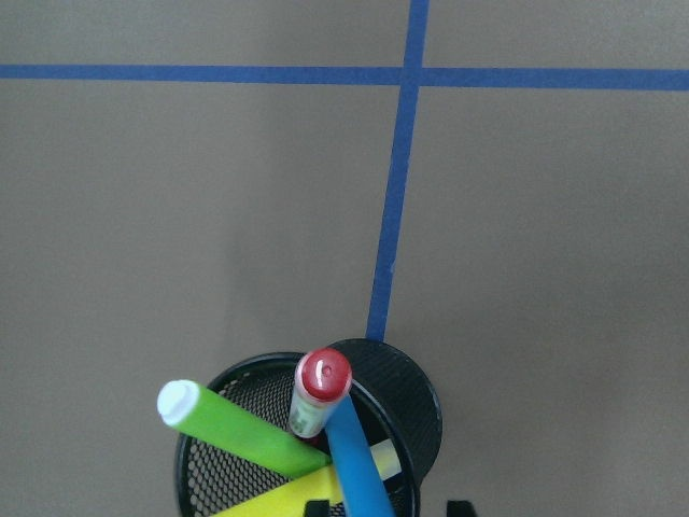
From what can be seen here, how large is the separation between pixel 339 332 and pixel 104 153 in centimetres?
19.5

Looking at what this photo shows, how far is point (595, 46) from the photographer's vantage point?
23.9 cm

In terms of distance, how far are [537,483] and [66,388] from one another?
0.935ft

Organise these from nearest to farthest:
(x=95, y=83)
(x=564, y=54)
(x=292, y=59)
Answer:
(x=564, y=54) < (x=292, y=59) < (x=95, y=83)

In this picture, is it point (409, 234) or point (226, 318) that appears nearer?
point (409, 234)

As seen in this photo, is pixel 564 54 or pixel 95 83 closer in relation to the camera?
pixel 564 54

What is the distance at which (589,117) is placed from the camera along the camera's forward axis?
0.24m

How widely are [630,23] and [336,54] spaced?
0.15 m

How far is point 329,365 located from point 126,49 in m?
0.28

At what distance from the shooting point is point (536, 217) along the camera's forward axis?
242 millimetres

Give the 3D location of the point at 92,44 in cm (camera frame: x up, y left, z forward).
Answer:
(14.2, 16.9, 33.2)

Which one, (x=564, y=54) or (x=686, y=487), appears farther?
(x=564, y=54)

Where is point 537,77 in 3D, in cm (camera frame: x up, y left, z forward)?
(8.9, -9.6, 24.6)

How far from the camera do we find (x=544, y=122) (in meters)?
0.24

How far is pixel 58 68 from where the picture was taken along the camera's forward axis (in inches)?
13.34

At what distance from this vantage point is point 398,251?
0.858 ft

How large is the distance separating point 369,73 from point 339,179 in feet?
0.20

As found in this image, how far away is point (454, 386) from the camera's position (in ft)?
0.82

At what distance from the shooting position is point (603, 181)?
235 millimetres

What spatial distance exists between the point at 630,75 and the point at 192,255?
0.820 feet

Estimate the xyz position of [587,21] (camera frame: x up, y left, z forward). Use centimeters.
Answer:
(11.5, -11.8, 24.1)

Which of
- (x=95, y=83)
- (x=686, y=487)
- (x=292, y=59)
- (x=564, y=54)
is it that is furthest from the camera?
(x=95, y=83)

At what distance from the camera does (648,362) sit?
22.4 centimetres
